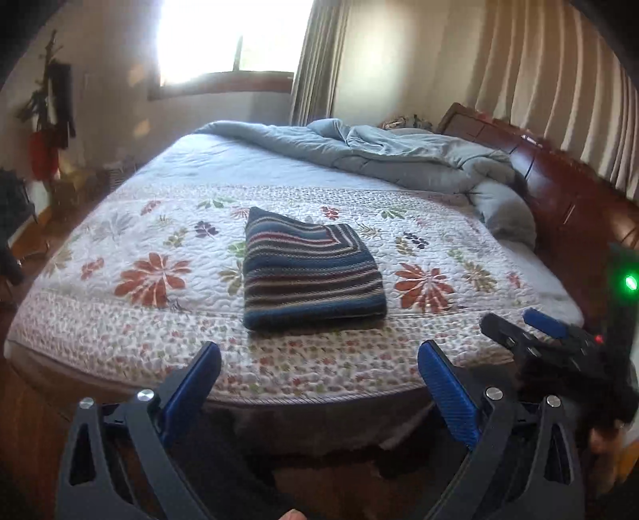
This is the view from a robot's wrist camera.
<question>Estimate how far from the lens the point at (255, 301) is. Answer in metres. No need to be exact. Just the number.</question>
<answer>0.37</answer>
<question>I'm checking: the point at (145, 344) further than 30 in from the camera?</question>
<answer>no</answer>
